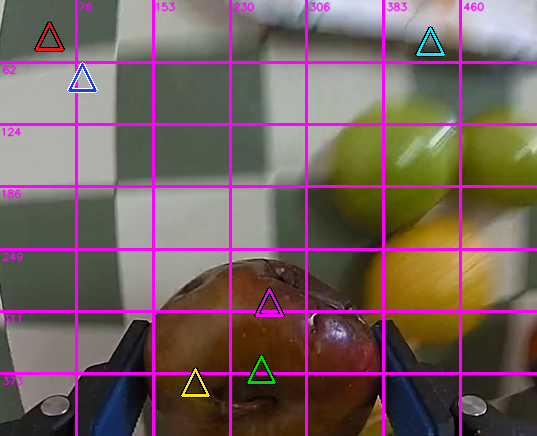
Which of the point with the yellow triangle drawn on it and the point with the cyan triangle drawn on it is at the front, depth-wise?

the point with the yellow triangle drawn on it

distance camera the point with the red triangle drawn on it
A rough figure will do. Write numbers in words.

eighteen centimetres

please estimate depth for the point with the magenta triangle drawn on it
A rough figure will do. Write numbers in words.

nine centimetres

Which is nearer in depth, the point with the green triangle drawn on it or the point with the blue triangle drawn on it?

the point with the green triangle drawn on it

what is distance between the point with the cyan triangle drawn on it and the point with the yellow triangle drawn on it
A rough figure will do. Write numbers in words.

twenty-one centimetres

